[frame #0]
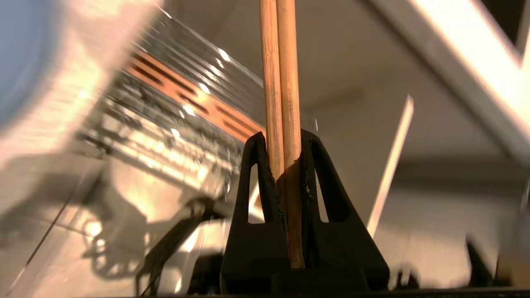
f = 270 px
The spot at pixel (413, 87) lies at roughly 54.0 cm from the camera.
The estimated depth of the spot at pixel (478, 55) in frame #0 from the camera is 43.6 cm.
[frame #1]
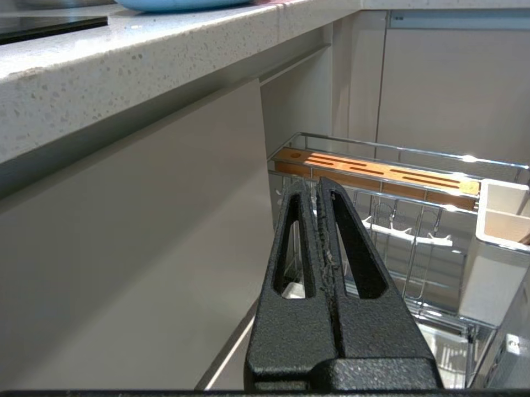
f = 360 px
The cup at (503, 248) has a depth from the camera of 44.0 cm.
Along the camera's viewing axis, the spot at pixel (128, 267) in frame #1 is 32.3 cm out.
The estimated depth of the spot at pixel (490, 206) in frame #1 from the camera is 55.1 cm.
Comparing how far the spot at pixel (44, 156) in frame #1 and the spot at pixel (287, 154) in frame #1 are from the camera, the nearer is the spot at pixel (44, 156) in frame #1.
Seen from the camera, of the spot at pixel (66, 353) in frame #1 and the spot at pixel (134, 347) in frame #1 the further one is the spot at pixel (134, 347) in frame #1.
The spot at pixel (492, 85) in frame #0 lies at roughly 45.3 cm from the camera.
